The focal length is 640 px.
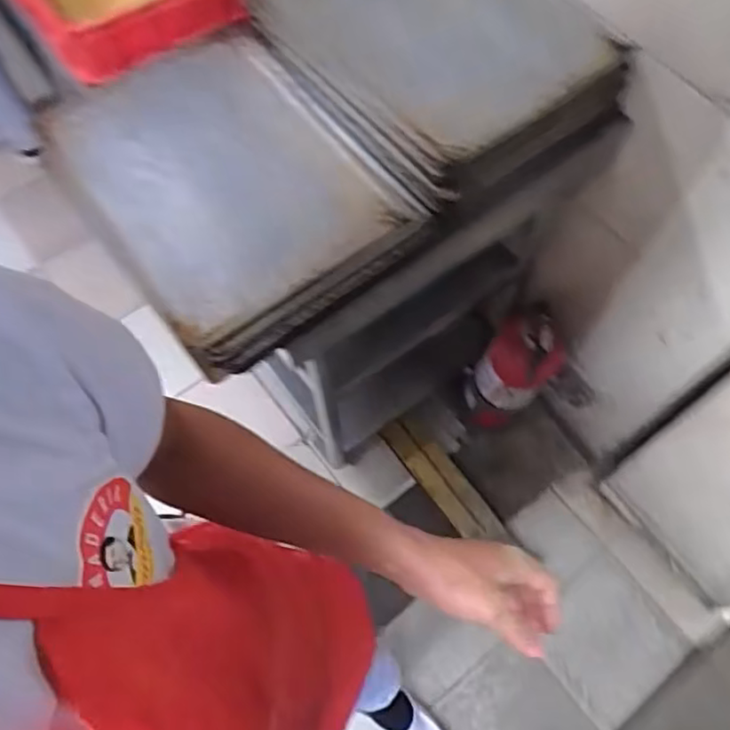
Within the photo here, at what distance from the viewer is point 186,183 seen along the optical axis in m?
0.882

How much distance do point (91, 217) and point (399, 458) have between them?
2.864 ft

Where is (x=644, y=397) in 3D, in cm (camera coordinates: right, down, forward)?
(56.2, 6.5, 129.0)

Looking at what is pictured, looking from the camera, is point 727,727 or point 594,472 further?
point 594,472

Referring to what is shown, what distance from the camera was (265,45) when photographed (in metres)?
1.008

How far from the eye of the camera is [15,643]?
0.228 metres

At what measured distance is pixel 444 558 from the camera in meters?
0.478

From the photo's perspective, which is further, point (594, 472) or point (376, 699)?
point (594, 472)

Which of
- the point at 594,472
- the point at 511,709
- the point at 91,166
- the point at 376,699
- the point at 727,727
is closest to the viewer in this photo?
the point at 91,166

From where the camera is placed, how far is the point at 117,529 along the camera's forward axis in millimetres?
291

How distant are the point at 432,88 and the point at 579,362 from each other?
0.648 metres

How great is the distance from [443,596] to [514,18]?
990 mm

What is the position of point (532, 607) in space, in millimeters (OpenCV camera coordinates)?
(136, 197, 521)

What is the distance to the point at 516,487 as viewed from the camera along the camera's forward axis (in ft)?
5.284

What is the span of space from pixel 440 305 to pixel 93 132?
678mm

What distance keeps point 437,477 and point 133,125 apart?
3.218ft

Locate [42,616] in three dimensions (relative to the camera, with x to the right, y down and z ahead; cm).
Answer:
(-12.0, 9.4, 23.9)

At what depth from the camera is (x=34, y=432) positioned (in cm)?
25.7

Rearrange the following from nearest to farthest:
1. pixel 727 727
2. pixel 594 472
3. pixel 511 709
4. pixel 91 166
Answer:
pixel 91 166, pixel 727 727, pixel 511 709, pixel 594 472

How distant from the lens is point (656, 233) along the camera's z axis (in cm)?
105.4

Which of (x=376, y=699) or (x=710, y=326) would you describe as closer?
(x=710, y=326)

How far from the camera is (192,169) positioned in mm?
880

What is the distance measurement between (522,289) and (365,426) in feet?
1.408
